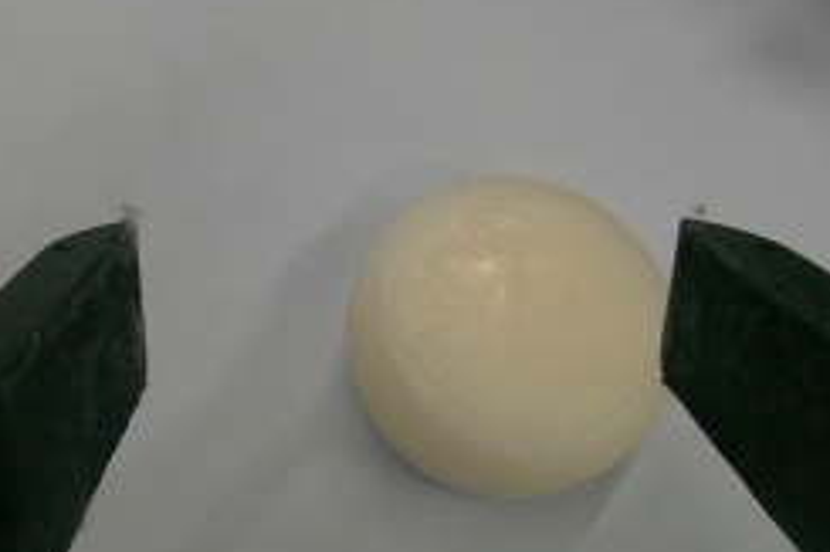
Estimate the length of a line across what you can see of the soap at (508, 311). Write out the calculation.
Physical size ≈ 6.5 cm
Opposite edges: (508, 181), (508, 496)
Size in pixels = 496 - 181 = 315 px
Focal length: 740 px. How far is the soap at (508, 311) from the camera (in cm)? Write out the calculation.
Distance from the camera = focal length * physical size / size in pixels = 740 * 6.5 / 315 = 15.3 cm
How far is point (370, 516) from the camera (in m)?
0.158
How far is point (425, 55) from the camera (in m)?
0.226
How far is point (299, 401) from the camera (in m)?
0.170
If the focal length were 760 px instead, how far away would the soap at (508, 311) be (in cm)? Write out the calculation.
Distance from the camera = focal length * physical size / size in pixels = 760 * 6.5 / 315 = 15.7 cm
